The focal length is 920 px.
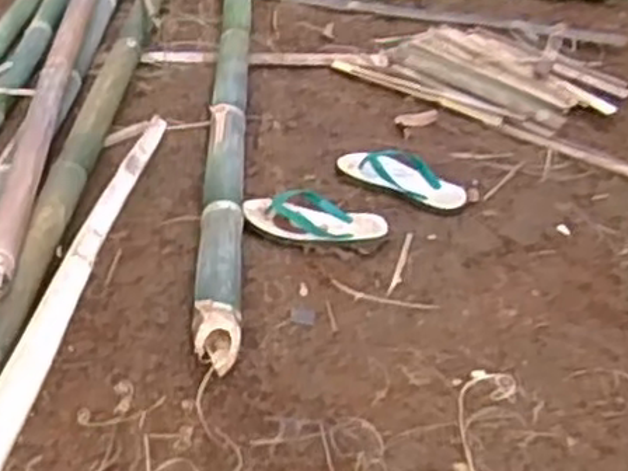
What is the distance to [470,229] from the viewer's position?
164.2 centimetres

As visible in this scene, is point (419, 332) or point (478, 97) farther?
point (478, 97)

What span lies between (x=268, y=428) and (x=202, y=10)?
4.410 ft

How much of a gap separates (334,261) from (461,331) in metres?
0.240

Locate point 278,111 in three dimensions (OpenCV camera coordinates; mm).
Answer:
(-78, -258, 1917)

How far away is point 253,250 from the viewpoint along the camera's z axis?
5.039 ft

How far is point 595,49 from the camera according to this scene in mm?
2333

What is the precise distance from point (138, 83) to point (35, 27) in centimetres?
30.0

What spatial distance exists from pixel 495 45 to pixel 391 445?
127.6 cm

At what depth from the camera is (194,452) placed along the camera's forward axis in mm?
1183

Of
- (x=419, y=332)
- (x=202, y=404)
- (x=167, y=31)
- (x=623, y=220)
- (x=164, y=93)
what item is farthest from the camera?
(x=167, y=31)

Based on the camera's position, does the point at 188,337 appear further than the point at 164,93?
No

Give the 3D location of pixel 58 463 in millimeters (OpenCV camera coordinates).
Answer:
(-327, 290, 1144)

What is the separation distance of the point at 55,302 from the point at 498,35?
1.600 m

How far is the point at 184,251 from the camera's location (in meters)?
1.514

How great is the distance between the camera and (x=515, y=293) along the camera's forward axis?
1524mm

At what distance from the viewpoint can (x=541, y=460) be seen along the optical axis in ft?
4.038

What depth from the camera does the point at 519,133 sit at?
1921 mm

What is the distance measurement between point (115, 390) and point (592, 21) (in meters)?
1.754

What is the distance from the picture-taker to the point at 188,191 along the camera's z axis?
1.651 m

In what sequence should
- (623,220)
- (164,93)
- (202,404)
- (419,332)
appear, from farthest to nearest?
(164,93) → (623,220) → (419,332) → (202,404)

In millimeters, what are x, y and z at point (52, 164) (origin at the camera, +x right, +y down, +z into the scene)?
(-440, -119, 1509)

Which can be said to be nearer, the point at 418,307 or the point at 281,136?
the point at 418,307
